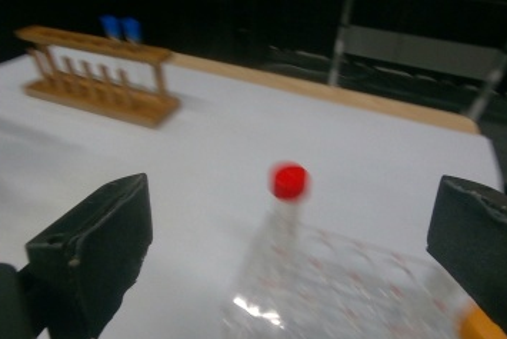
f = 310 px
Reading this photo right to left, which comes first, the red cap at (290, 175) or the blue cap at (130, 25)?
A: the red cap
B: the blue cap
A
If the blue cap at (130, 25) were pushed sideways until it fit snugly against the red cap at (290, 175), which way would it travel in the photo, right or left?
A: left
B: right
B
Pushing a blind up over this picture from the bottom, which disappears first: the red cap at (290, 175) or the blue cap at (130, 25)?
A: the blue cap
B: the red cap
B
